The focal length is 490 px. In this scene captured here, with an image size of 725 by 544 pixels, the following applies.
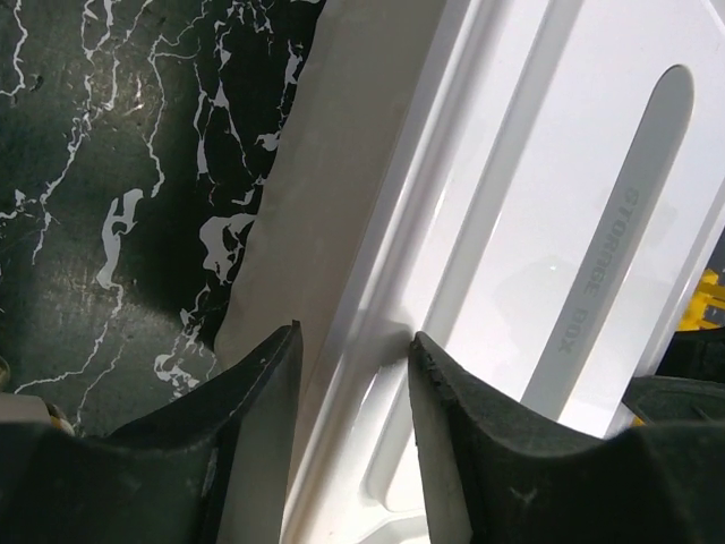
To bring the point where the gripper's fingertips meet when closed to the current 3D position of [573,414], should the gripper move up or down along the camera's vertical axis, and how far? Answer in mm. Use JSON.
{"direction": "down", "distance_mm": 48}

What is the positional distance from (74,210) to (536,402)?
224mm

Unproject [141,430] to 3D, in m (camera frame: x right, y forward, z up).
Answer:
(-0.033, 0.072, -0.023)

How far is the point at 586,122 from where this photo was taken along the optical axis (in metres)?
0.163

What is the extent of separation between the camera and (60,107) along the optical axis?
21.0cm

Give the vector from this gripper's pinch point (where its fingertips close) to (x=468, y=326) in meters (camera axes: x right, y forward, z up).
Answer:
(0.038, 0.013, 0.001)

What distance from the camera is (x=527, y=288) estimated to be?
0.175 m

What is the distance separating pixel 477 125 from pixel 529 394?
0.118 m

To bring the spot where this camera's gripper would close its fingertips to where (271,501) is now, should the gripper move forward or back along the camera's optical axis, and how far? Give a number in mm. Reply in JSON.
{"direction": "back", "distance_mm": 51}

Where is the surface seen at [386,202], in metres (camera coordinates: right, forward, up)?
(0.007, 0.142, 0.020)

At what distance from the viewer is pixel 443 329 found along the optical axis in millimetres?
156

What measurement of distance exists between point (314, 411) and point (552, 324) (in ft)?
0.333

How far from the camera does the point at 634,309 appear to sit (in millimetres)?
229

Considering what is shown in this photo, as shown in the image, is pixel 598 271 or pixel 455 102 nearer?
pixel 455 102

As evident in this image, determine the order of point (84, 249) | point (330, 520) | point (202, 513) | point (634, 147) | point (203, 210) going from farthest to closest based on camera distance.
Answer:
1. point (203, 210)
2. point (84, 249)
3. point (634, 147)
4. point (330, 520)
5. point (202, 513)

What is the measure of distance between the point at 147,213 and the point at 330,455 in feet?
0.525

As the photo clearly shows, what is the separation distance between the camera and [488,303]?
0.165 meters

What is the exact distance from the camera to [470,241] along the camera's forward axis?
0.491ft

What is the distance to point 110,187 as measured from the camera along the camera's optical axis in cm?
23.1

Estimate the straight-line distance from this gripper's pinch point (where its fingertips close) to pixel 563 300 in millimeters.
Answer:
92

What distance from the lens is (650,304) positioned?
238 millimetres

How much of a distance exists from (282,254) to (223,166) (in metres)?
0.066

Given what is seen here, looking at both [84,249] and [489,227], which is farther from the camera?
[84,249]

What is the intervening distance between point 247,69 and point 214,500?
23.2 centimetres

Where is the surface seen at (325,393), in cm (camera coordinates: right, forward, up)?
(-1.1, 14.7, -3.7)

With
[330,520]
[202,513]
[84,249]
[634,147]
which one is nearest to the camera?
[202,513]

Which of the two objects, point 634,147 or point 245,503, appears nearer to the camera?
point 245,503
